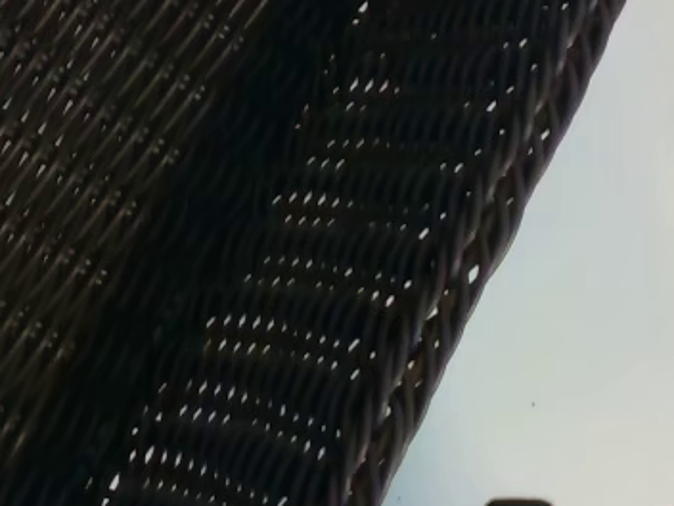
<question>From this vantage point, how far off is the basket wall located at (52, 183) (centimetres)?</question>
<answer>25.9 centimetres</answer>
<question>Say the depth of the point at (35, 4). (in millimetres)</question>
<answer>252 millimetres</answer>
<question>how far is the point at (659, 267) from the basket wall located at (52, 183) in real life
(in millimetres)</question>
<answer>256 millimetres</answer>
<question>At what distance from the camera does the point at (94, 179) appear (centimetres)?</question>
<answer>26.6 centimetres</answer>
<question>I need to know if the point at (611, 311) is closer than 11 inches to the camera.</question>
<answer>no</answer>
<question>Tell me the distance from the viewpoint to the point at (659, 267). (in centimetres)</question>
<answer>40.9 centimetres</answer>
